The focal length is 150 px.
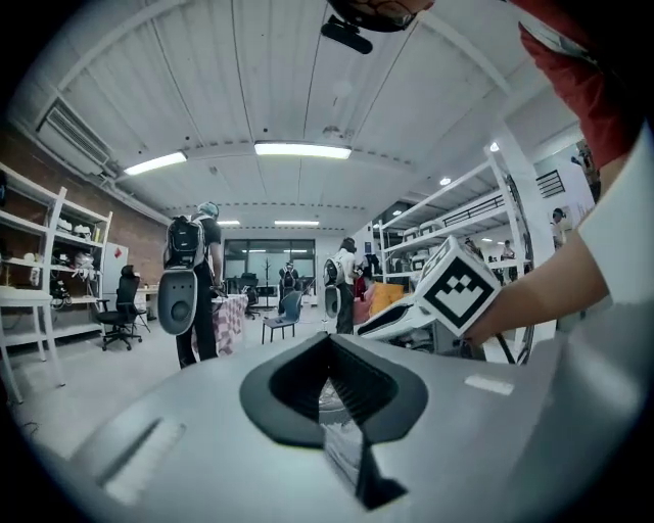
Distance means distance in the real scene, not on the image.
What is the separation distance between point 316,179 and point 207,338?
3.069 m

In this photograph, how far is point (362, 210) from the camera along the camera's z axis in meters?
4.360

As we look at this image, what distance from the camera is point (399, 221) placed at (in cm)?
231.9

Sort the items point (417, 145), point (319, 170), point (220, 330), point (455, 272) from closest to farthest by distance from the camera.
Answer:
point (455, 272) → point (220, 330) → point (417, 145) → point (319, 170)

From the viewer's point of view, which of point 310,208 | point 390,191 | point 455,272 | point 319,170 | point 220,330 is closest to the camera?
point 455,272

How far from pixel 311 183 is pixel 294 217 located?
1.641m

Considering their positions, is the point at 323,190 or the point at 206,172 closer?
the point at 206,172

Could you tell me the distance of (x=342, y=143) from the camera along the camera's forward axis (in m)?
2.002

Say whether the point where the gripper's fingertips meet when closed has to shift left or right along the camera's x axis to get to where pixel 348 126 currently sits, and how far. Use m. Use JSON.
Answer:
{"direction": "right", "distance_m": 0.314}

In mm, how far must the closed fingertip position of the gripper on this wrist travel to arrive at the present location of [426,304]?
94

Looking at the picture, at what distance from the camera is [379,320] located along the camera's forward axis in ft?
0.758

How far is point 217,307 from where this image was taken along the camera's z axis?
1202 mm

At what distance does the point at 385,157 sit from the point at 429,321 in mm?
2918

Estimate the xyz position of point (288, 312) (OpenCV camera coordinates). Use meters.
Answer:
(-0.550, 0.820, 2.206)

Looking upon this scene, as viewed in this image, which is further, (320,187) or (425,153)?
(320,187)

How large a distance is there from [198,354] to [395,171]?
3.556 metres

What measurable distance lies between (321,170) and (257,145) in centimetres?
137.0

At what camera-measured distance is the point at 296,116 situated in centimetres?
152.0

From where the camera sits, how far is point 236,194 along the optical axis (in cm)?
317.2

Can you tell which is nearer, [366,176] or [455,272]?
[455,272]

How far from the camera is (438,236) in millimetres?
1628

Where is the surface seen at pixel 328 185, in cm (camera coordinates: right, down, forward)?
(7.2, -156.6, 312.8)

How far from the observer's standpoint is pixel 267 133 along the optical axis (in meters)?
1.715

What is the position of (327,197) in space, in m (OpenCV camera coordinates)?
(0.057, -1.481, 3.620)

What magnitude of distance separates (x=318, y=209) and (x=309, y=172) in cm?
155.3

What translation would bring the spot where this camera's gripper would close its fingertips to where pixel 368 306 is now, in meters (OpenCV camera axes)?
(0.696, 0.751, 2.277)

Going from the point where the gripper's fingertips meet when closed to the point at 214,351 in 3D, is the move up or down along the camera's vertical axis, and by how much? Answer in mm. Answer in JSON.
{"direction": "down", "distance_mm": 746}
